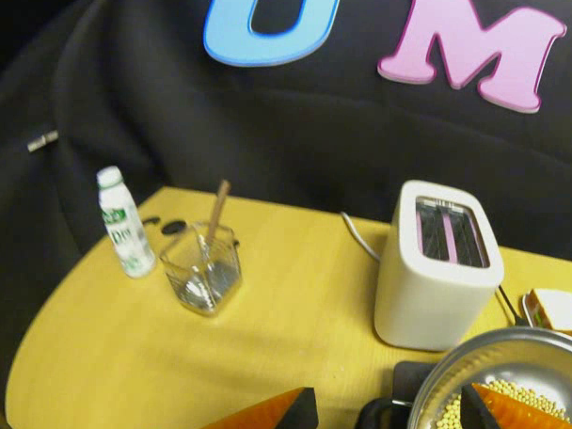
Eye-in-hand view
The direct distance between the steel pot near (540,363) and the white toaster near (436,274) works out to 174 mm.
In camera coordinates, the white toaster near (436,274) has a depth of 255 mm.
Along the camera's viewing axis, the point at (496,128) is 500 mm out.
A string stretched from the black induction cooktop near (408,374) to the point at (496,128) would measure 572 mm.
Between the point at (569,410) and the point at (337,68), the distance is 735 mm.
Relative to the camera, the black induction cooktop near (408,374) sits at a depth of 252 mm.
